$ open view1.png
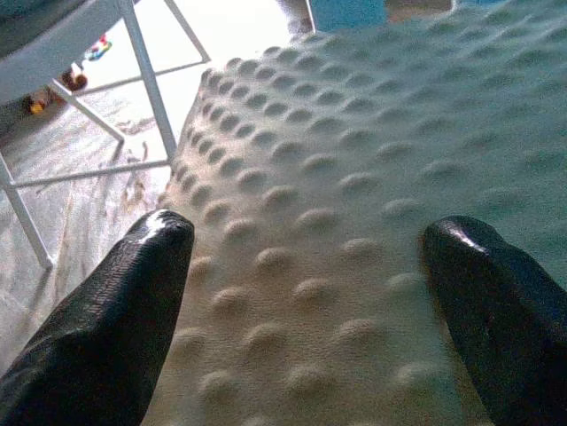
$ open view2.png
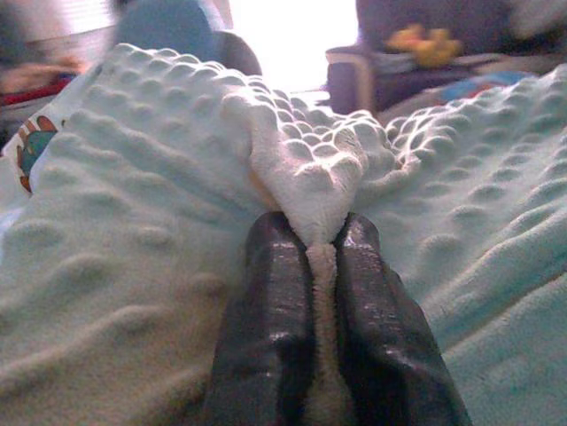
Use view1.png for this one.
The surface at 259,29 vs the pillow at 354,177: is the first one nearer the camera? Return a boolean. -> False
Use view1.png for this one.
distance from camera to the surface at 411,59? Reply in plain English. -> Maybe 16.6 cm.
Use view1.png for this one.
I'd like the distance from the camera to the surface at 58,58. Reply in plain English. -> Looks like 42.8 cm.
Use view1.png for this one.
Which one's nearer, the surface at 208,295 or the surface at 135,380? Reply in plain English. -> The surface at 135,380 is in front.
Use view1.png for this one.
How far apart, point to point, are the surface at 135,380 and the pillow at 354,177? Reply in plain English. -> Roughly 9.1 cm.
